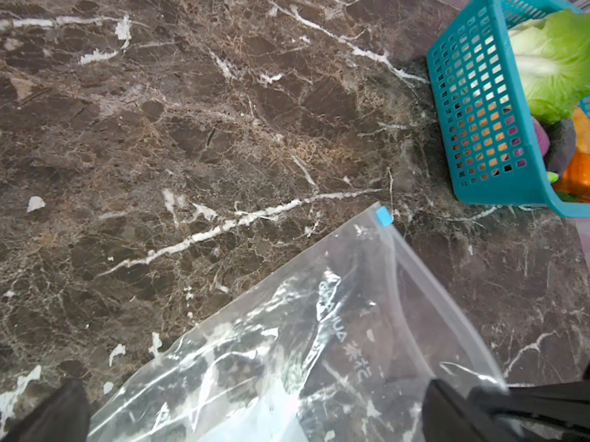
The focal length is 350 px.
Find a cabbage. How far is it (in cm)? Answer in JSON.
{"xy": [562, 57], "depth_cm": 41.3}
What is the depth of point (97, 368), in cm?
21.5
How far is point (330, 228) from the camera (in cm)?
32.3
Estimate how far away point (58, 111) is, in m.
0.238
